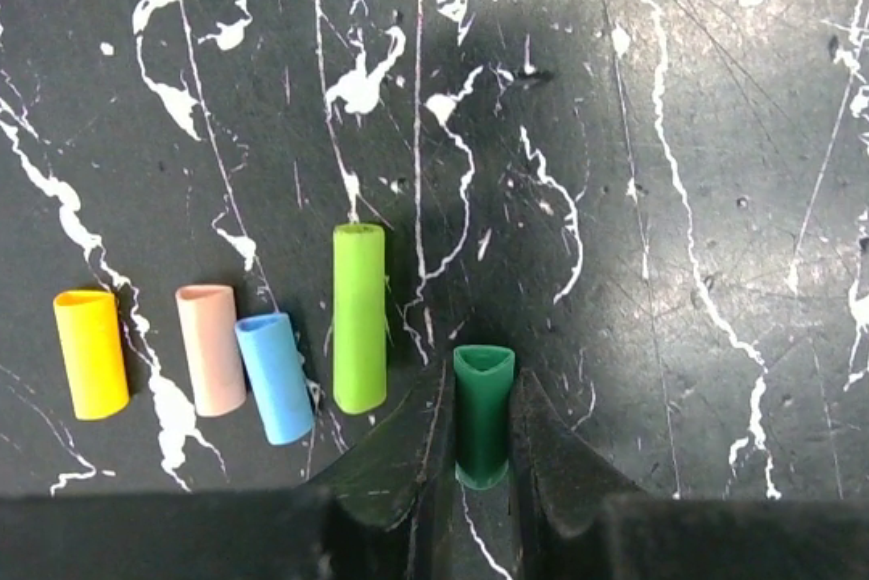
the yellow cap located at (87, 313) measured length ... 32 mm.
